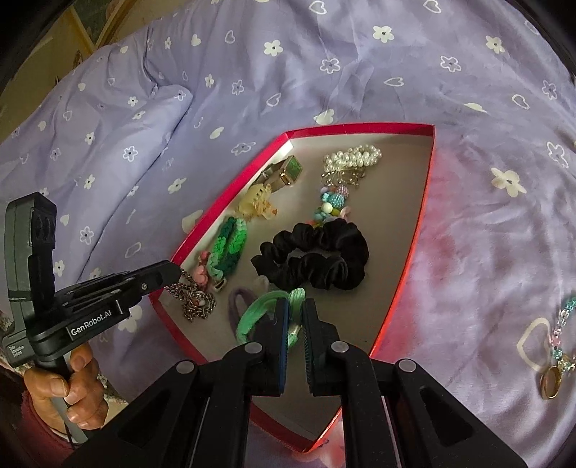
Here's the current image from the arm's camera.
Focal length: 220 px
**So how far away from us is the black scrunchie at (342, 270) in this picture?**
130 mm

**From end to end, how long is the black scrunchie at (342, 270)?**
84 mm

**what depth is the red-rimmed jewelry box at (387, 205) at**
171 mm

